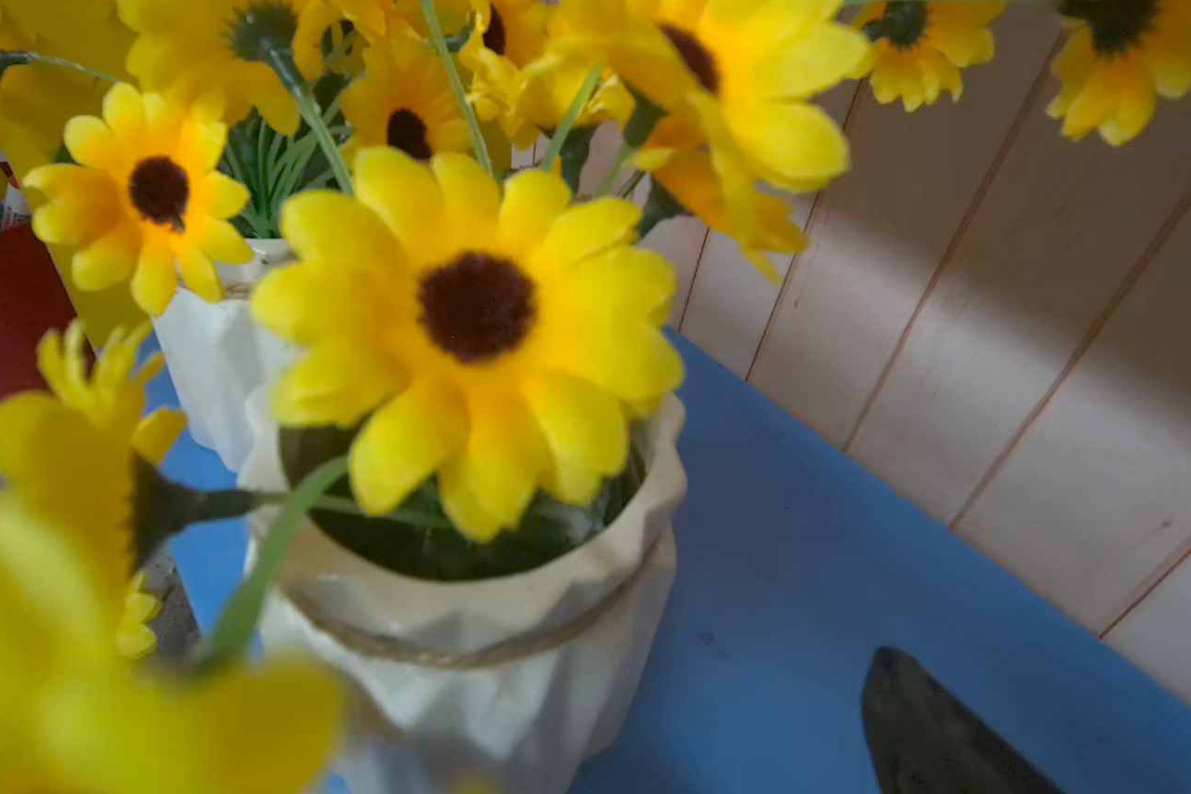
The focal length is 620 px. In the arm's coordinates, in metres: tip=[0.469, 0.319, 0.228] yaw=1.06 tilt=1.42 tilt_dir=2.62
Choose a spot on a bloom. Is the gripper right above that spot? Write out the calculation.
Bloom: pixel (1166, 8)
Spot straight below the gripper: (567, 688)
Error right in the image ≈ 0.094 m
Error up in the image ≈ 0.069 m
Image right, in the arm's axes = (cos(yaw), sin(yaw)) = (cos(1.06), sin(1.06)) = (0.489, 0.872)
Image up, in the arm's axes = (-sin(yaw), cos(yaw)) = (-0.872, 0.489)
Move = error right · image right + error up · image up = 0.094 · (0.489, 0.872) + 0.069 · (-0.872, 0.489) = (-0.014, 0.116) m
Goal = tip + move = (0.469, 0.319) + (-0.014, 0.116) = (0.455, 0.435) m
Length of the move = √((-0.014)² + 0.116²) = 0.117 m
Lined up (within 0.02 m)? 0.117 ≥ 0.02, so no
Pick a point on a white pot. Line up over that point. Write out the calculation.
White pot: pixel (516, 702)
Spot straight below the gripper: (567, 688)
Error right in the image ≈ -0.009 m
Error up in the image ≈ 0.003 m
Image right, in the arm's axes = (cos(yaw), sin(yaw)) = (cos(1.06), sin(1.06)) = (0.489, 0.872)
Image up, in the arm's axes = (-sin(yaw), cos(yaw)) = (-0.872, 0.489)
Move = error right · image right + error up · image up = -0.009 · (0.489, 0.872) + 0.003 · (-0.872, 0.489) = (-0.007, -0.006) m
Goal = tip + move = (0.469, 0.319) + (-0.007, -0.006) = (0.462, 0.313) m
Length of the move = √((-0.007)² + (-0.006)²) = 0.009 m
Already lined up (within 0.02 m)? 0.009 < 0.02, so yes
